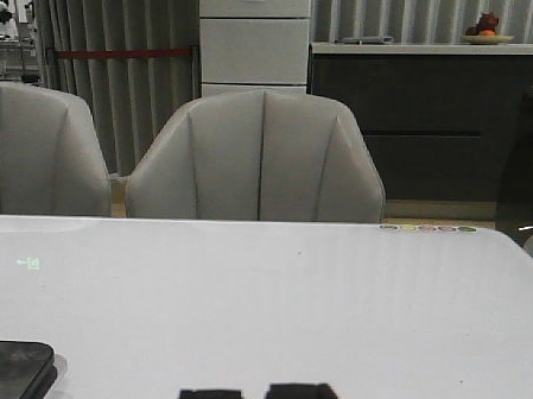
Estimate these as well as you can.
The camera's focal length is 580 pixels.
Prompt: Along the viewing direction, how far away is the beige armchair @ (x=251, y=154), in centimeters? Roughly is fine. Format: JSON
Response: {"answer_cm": 116}

